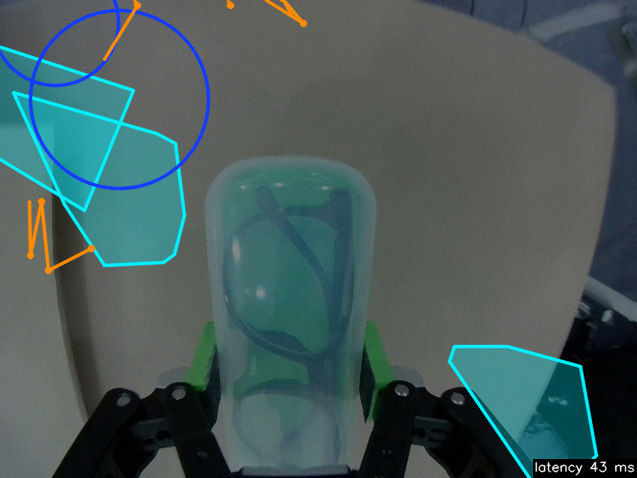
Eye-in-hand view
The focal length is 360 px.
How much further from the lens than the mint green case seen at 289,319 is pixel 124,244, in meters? Approx. 0.068 m.
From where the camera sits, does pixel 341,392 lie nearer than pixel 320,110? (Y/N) Y.
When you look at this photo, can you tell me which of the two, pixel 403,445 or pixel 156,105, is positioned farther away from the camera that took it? Pixel 156,105.
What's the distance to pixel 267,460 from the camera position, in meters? Approx. 0.134 m.
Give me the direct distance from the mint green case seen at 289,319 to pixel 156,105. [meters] Approx. 0.140 m.
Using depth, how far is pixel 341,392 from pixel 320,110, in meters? Approx. 0.141 m.
